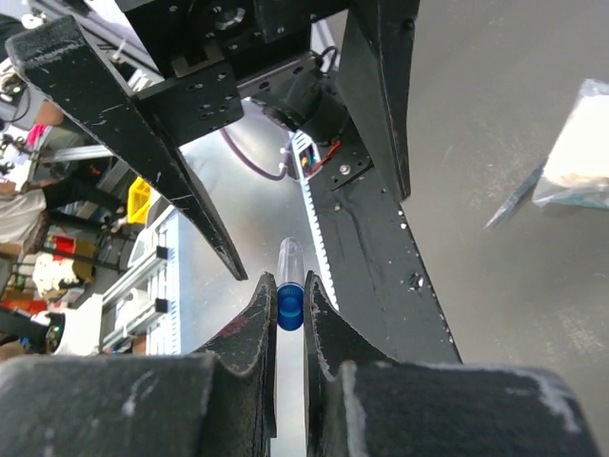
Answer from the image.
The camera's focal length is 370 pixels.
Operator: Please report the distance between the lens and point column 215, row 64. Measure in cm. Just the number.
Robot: 15.1
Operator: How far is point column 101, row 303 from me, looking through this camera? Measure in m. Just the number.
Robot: 0.888
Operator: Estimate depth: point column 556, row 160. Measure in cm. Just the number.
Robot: 31.0
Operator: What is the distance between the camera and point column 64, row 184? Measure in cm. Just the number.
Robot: 275.8
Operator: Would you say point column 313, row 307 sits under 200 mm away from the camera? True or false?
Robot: True
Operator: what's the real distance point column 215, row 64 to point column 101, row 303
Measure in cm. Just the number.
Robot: 89.7
